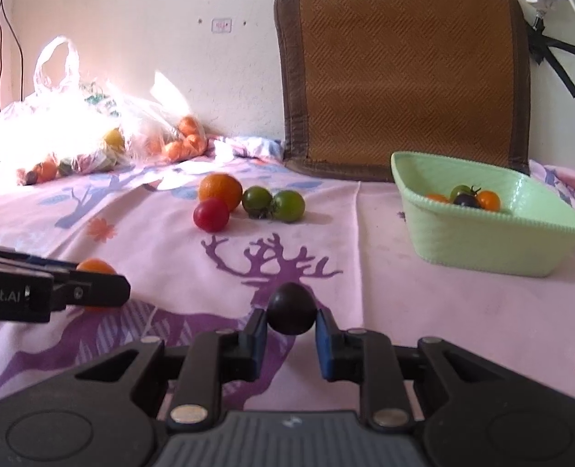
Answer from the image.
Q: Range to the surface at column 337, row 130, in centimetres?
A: Maybe 49.7 centimetres.
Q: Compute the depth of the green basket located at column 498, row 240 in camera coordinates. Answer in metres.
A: About 0.210 metres from the camera.
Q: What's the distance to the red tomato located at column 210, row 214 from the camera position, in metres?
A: Somewhere near 0.273 metres.
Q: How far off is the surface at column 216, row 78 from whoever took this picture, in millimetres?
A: Estimated at 509 millimetres.
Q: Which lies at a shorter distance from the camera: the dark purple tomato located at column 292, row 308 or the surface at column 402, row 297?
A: The dark purple tomato located at column 292, row 308 is in front.
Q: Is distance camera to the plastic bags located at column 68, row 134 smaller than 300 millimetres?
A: No.
